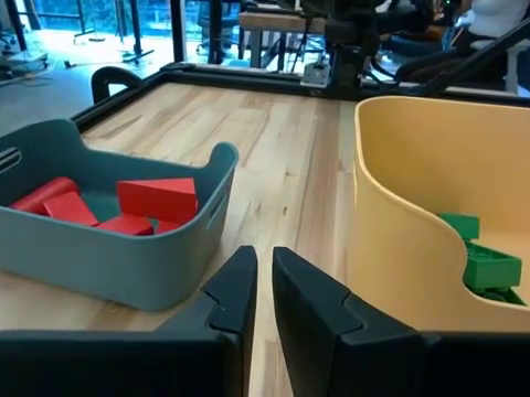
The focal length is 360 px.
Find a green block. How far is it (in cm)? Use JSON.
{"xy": [493, 269], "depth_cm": 23.7}
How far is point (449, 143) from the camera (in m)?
0.31
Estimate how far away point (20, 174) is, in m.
0.33
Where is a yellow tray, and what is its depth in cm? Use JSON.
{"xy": [484, 160], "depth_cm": 30.7}
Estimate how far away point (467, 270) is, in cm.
24.6
